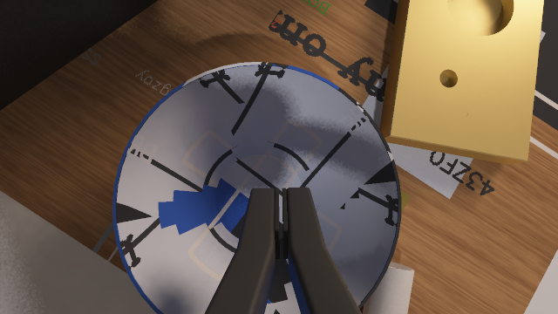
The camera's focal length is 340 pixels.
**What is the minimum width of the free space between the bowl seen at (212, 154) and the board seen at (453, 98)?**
roughly 25 mm

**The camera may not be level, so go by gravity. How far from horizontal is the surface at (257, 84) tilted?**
roughly 60 deg

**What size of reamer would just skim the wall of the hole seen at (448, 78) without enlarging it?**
roughly 9 mm

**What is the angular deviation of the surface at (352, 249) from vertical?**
roughly 35 deg

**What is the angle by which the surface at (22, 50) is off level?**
roughly 90 deg

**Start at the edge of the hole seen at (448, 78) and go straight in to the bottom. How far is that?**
roughly 6 mm

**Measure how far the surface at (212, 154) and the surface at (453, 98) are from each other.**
roughly 112 mm

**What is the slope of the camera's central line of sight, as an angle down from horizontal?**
roughly 84 deg

